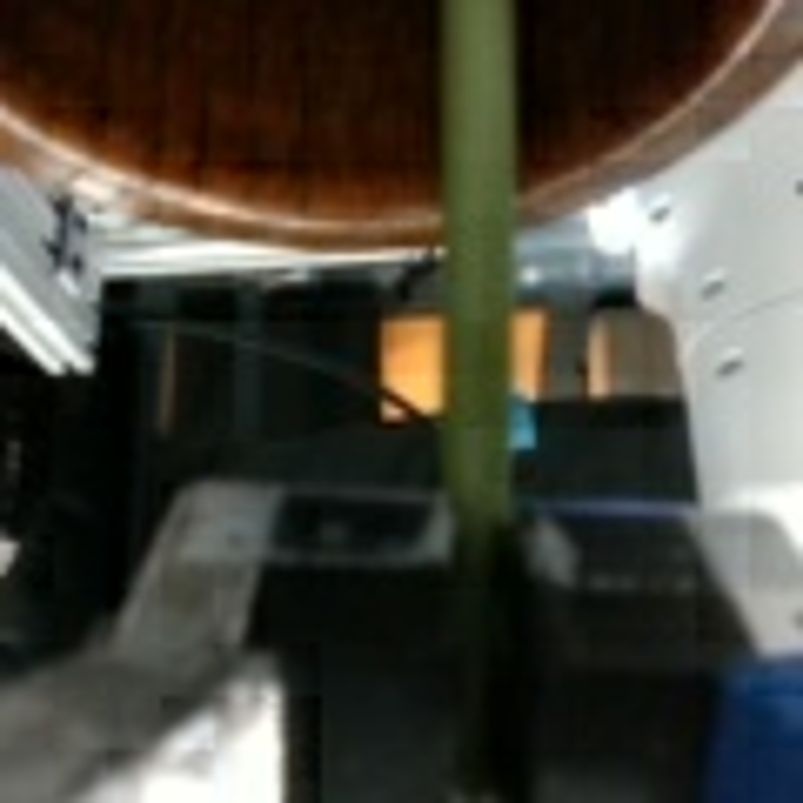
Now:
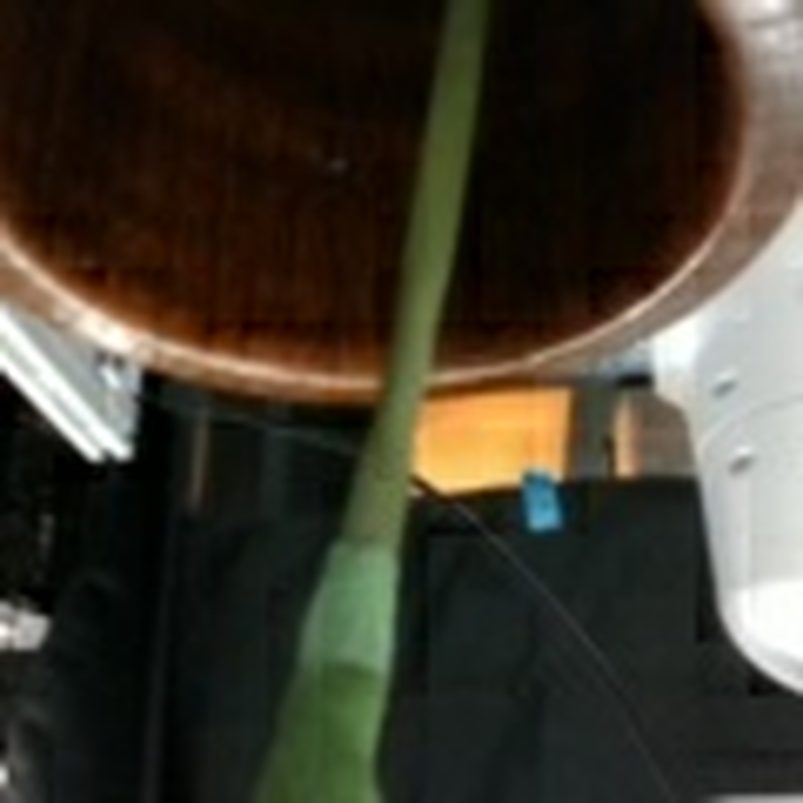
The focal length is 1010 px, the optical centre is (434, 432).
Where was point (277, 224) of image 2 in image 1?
[233, 36]
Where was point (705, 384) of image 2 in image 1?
[693, 285]
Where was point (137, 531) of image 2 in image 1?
[104, 454]
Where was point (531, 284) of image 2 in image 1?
[536, 104]
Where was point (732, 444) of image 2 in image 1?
[721, 347]
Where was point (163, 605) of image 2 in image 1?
[134, 528]
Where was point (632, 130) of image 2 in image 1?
out of view
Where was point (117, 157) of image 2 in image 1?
out of view
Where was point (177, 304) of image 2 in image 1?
[114, 123]
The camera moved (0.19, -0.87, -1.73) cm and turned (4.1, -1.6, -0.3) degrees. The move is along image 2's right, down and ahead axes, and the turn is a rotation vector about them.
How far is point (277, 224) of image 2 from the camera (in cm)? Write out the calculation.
Same point in image 1: (233, 36)
Lens distortion: small
Corrected for the turn = (233, 36) rotated by (-4.1, 1.6, 0.3) degrees = (269, 118)
Disparity in y = 118 − 224 = -106 px
Pixels from centre = 118 − 432 = -314 px
Depth = (focal length × move down − pixels from centre × move ahead) ÷ disparity = (1010 × (-0.87) − (-314) × (-1.73)) ÷ (-106) = (-878.7 − 543.22) ÷ (-106) = -1421.92 ÷ (-106) = 13.4 cm
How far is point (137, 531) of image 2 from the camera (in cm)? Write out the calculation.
Same point in image 1: (104, 454)
Lens distortion: small
Corrected for the turn = (104, 454) rotated by (-4.1, 1.6, 0.3) degrees = (133, 524)
Disparity in y = 524 − 531 = -7 px, too small to triangulate
Depth by eye ≈ 118.6 cm
